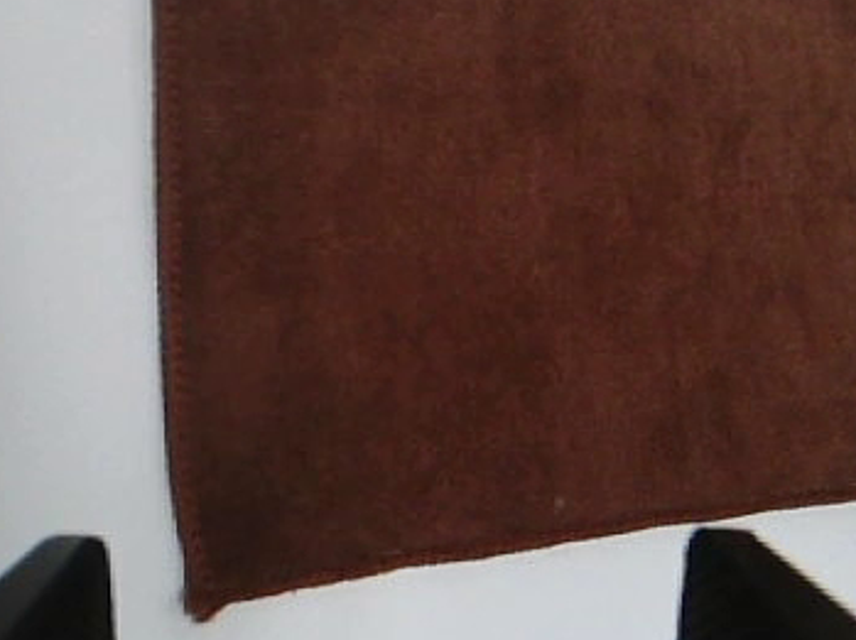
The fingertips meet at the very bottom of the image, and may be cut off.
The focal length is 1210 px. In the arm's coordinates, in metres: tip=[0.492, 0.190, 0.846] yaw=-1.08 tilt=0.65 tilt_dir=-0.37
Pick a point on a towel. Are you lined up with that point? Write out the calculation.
Towel: pixel (594, 131)
Spot straight below the gripper: (57, 494)
Gap right in the picture ~ 0.134 m
Gap up in the picture ~ 0.083 m
Picture right, in the arm's axes = (cos(yaw), sin(yaw)) = (cos(-1.08), sin(-1.08)) = (0.471, -0.882)
Picture up, in the arm's axes = (-sin(yaw), cos(yaw)) = (0.882, 0.471)
Move = gap right * picture right + gap up * picture up = 0.134 * (0.471, -0.882) + 0.083 * (0.882, 0.471) = (0.136, -0.079) m
Target = tip + move = (0.492, 0.190) + (0.136, -0.079) = (0.628, 0.111) m
Length of the move = sqrt(0.136**2 + (-0.079)**2) = 0.157 m
Lined up (within 0.02 m)? 0.157 >= 0.02, so no
